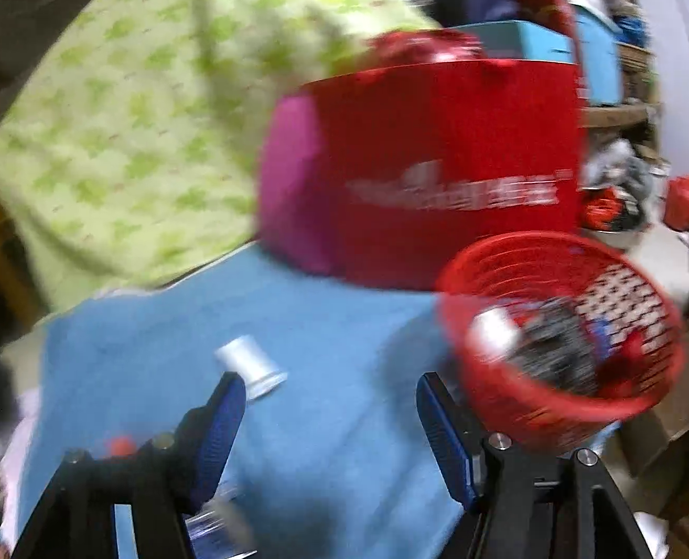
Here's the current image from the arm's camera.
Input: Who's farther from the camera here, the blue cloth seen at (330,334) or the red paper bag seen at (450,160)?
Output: The blue cloth.
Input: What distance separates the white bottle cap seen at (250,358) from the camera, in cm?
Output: ~41.1 centimeters.
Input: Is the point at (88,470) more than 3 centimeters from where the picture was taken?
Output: Yes.
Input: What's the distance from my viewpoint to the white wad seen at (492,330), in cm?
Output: ~27.4 centimeters.
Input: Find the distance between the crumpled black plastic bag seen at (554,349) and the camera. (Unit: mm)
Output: ~234 millimeters.
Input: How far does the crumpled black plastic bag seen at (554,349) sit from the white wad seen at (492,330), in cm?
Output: ~6.4 centimeters.
